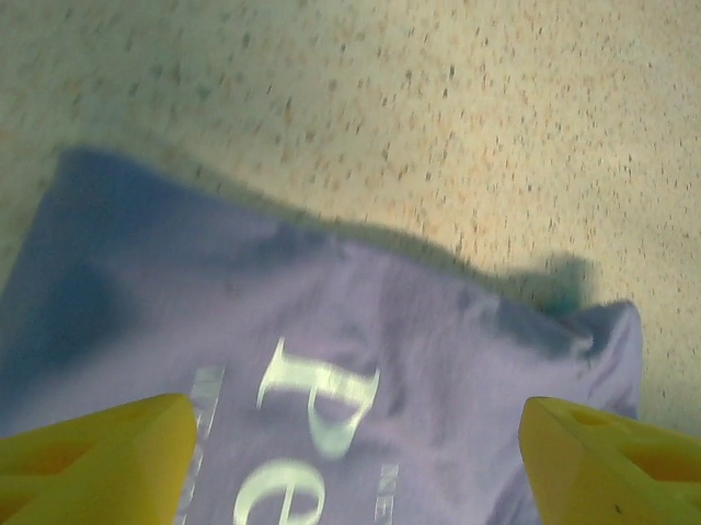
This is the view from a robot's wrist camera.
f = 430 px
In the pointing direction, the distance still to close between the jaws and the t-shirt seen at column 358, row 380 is 2.2 inches.
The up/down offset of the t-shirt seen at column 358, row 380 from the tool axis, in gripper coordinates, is 1.6 inches down.
